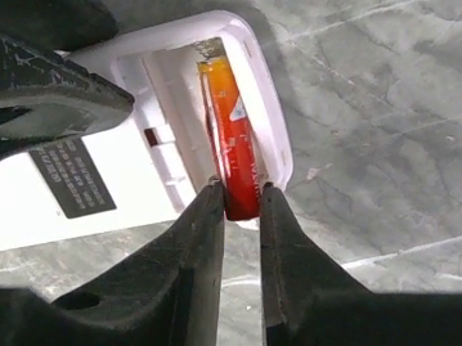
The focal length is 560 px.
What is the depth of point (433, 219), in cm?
16.8
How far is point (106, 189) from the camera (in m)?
0.16
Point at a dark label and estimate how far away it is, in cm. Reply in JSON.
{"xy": [62, 160], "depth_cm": 15.4}
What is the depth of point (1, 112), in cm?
10.4
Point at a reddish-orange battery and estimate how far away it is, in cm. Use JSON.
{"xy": [224, 111], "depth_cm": 14.3}
